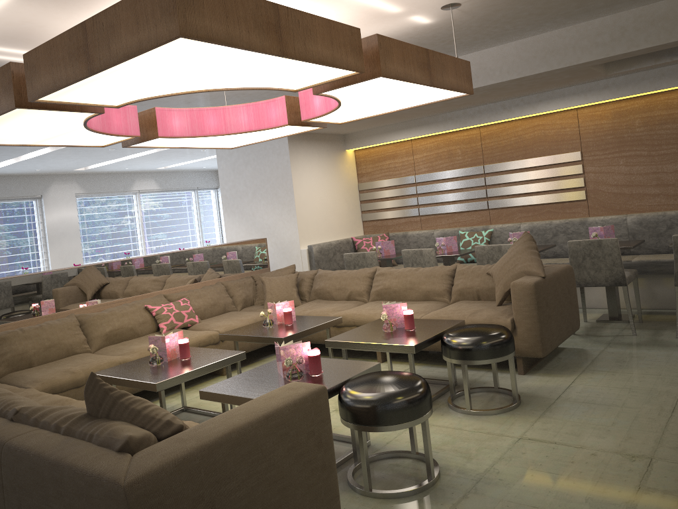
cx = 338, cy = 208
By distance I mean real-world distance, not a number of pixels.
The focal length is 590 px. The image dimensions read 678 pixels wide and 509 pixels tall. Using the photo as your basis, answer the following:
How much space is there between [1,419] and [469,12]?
144 inches

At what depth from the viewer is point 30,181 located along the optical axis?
35.3 ft

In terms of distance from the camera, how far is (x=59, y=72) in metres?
2.56

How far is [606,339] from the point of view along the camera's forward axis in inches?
177

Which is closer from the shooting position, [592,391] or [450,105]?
[592,391]

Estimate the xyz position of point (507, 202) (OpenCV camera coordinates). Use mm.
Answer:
(1881, -66, 6535)

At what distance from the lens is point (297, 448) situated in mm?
1885

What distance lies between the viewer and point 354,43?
2.90 metres

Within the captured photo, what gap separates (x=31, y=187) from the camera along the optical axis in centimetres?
1076

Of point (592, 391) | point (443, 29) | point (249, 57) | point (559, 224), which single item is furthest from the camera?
point (559, 224)

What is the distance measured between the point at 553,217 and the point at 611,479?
4.16 meters

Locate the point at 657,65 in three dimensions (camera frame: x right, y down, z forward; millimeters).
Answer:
(2868, -1283, 5277)

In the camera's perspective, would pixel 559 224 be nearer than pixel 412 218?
Yes

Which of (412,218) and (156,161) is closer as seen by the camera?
(412,218)

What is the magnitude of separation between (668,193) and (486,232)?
1.81 meters

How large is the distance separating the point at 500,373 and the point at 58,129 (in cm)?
325

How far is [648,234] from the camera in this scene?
219 inches

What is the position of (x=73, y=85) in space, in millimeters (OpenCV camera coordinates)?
(-1173, -543, 2584)

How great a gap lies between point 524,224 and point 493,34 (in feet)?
7.57

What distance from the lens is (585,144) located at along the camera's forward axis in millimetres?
6007

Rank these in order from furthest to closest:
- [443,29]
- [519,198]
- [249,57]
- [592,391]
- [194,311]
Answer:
1. [519,198]
2. [194,311]
3. [443,29]
4. [592,391]
5. [249,57]

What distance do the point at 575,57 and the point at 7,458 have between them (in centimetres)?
466

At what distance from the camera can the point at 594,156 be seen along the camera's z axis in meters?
5.96
